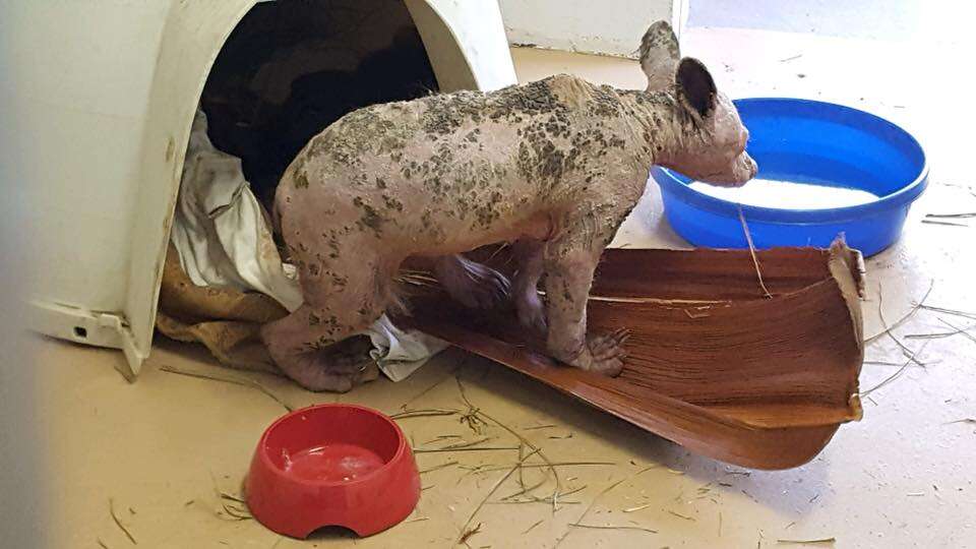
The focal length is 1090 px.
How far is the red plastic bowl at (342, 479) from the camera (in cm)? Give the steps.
Opposite edges: (243, 479), (420, 479)
Real size ≈ 29.6 cm
Apparent size = 420 - 243 = 177 px
Distance from the camera = focal length · real size / apparent size = 1090 · 29.6 / 177 = 182.3 cm
